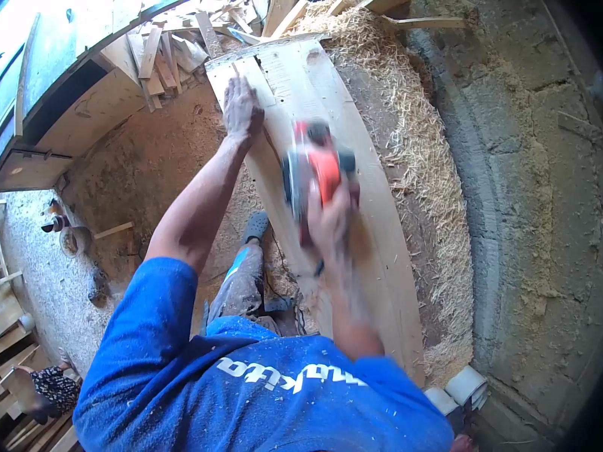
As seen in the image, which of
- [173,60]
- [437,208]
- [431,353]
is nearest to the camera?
[437,208]

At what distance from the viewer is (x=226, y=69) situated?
0.443 meters

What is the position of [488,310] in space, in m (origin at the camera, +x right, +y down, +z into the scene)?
(0.862, 0.382, 0.735)

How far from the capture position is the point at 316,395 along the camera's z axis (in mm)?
218

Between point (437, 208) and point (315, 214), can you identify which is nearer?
point (315, 214)

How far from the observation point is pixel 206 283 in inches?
50.82

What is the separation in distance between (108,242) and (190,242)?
4.685 feet

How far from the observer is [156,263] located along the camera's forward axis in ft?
0.725

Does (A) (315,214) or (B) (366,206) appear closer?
(A) (315,214)

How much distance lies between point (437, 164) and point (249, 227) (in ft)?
3.260

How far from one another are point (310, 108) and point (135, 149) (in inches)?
46.79

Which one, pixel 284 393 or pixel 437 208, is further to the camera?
pixel 437 208

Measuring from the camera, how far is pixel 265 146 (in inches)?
18.64

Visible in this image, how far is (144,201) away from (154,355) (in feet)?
4.281

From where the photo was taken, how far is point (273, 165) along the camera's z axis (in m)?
0.481

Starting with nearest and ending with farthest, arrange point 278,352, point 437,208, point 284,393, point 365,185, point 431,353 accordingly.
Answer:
point 284,393 < point 278,352 < point 365,185 < point 437,208 < point 431,353

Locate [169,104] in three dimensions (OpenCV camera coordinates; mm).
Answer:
(-758, -716, 1056)

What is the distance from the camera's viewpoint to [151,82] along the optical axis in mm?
815

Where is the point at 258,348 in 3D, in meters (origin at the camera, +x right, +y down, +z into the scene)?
(-0.061, 0.186, 0.312)

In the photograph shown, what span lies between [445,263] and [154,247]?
78.0 centimetres

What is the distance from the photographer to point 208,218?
31.2 cm

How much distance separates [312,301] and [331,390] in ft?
1.036

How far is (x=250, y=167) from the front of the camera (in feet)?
1.624
